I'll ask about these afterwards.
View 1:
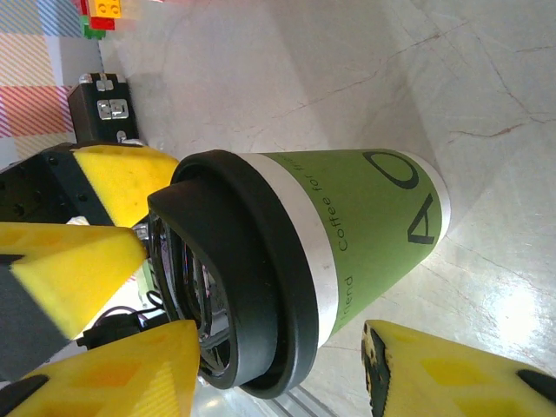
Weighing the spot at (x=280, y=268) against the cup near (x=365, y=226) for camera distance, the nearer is the spot at (x=280, y=268).
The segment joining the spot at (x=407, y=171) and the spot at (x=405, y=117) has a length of 0.046 metres.
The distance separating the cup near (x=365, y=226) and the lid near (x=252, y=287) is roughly 0.045 metres.
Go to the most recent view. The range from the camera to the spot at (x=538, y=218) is 0.141 metres.
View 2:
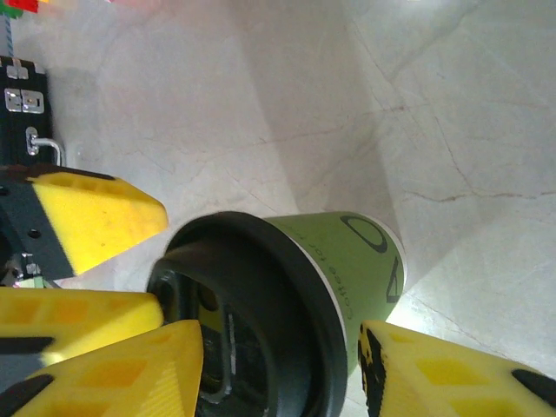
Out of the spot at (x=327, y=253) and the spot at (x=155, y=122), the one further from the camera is the spot at (x=155, y=122).
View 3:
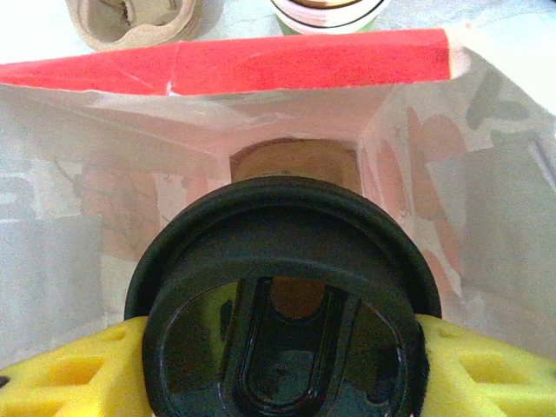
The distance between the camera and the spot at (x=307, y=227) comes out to 0.080 metres.
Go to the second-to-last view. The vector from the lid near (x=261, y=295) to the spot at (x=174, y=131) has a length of 0.245 metres.
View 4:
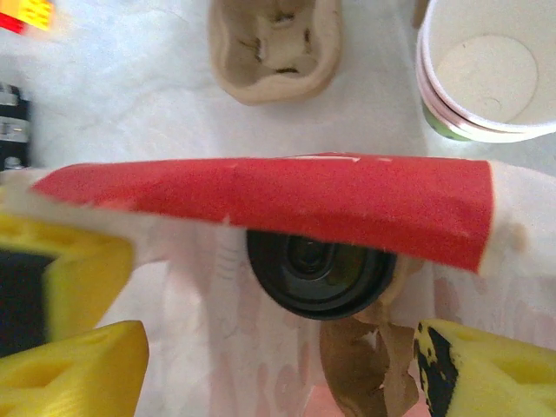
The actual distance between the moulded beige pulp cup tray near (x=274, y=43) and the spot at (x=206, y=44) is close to 0.083 metres.
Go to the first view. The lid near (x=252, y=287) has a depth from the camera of 0.088 metres.
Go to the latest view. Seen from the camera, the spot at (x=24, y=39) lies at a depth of 0.425 metres.
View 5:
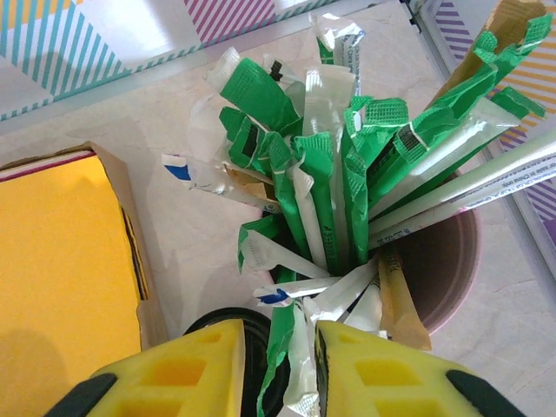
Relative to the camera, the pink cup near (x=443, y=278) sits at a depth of 0.167 metres.
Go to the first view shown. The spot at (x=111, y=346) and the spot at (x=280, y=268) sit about 0.043 metres from each other.
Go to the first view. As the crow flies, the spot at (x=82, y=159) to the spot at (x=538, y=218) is 0.230 metres.
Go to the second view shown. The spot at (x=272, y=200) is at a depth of 0.245 metres.
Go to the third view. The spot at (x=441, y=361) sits 0.068 metres from the camera.
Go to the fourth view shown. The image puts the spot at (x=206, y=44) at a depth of 0.346 metres.
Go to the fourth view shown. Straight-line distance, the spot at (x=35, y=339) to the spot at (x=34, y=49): 0.473 metres.
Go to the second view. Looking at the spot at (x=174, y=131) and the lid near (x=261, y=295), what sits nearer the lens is the lid near (x=261, y=295).
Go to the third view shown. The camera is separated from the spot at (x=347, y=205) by 0.083 metres.
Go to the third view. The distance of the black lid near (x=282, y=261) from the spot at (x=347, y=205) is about 0.024 metres.
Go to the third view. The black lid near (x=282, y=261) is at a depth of 0.069 metres.
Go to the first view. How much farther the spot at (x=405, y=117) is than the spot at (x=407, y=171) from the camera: 0.031 metres.
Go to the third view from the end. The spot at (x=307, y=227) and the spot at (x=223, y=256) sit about 0.021 metres from each other.
